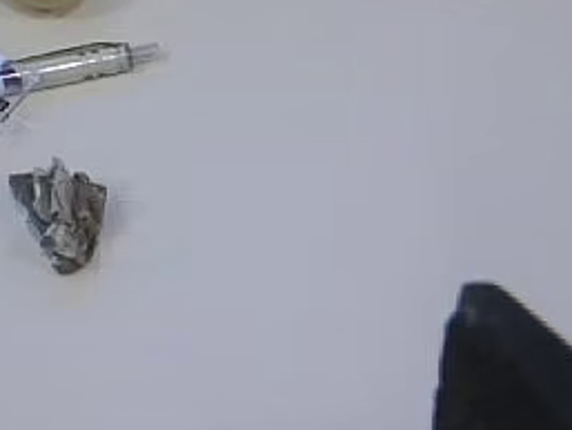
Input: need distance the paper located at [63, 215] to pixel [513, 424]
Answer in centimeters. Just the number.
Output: 27.4
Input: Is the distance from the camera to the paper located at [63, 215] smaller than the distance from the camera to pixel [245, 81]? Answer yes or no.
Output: yes
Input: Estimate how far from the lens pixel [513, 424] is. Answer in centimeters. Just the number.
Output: 10.0
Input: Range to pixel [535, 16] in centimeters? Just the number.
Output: 43.6
